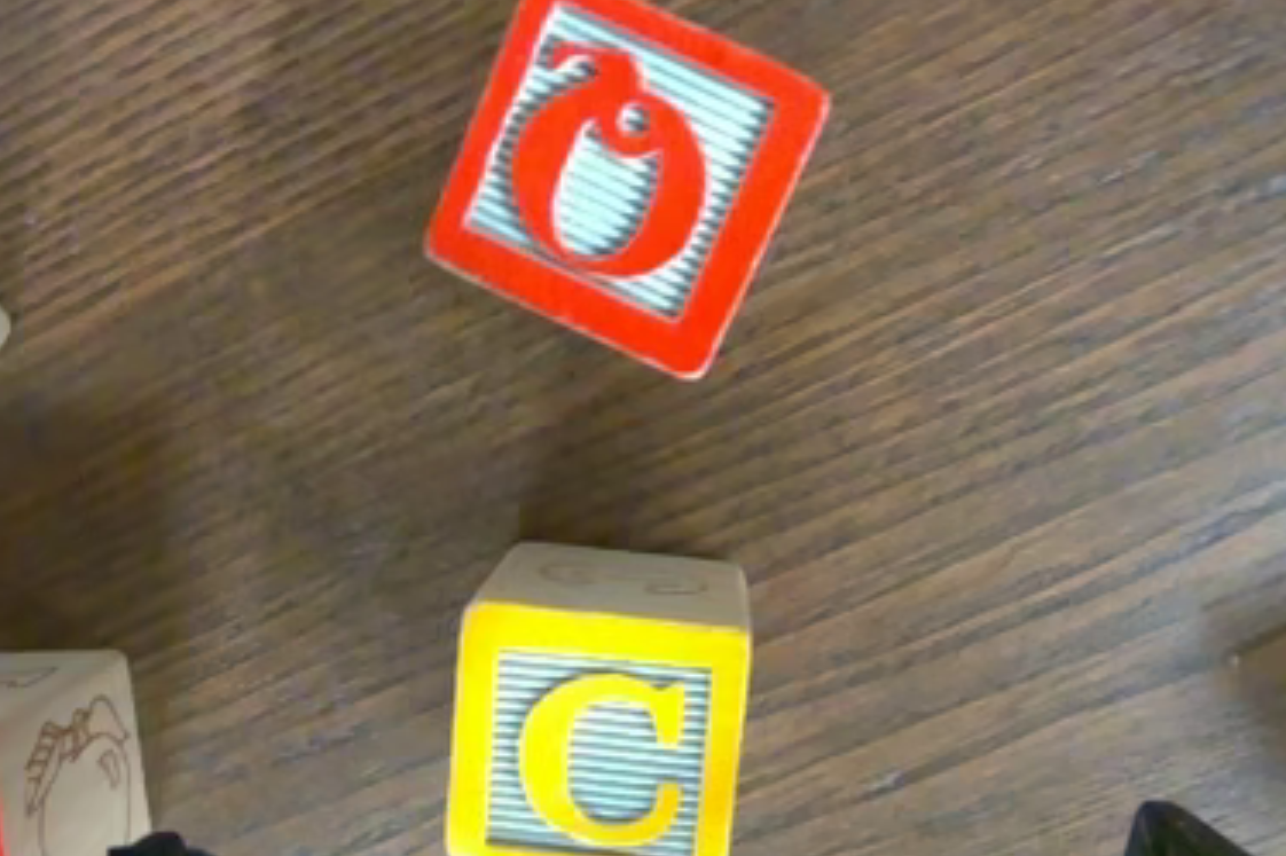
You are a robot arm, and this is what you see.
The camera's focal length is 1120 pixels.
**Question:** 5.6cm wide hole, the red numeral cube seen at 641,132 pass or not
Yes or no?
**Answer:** Yes

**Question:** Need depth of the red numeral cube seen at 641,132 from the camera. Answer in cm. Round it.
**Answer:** That's 11cm.

